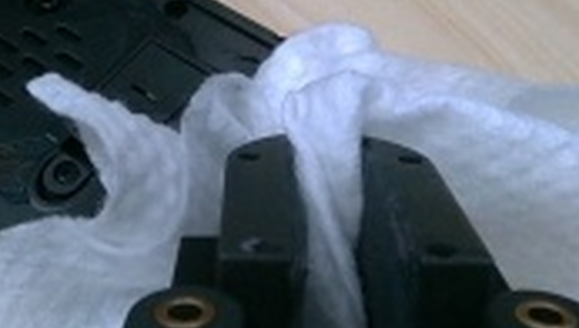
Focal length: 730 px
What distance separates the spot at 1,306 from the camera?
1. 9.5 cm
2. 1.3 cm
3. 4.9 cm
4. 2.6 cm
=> 1
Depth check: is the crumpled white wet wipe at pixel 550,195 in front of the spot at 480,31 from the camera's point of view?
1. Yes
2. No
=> 1
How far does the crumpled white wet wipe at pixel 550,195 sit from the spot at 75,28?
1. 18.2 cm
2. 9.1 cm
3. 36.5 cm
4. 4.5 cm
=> 2
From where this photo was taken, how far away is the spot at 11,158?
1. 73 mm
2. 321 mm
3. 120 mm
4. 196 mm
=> 3
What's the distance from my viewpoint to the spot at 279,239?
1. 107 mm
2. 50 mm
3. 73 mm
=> 3
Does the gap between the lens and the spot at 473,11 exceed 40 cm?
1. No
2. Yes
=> 1
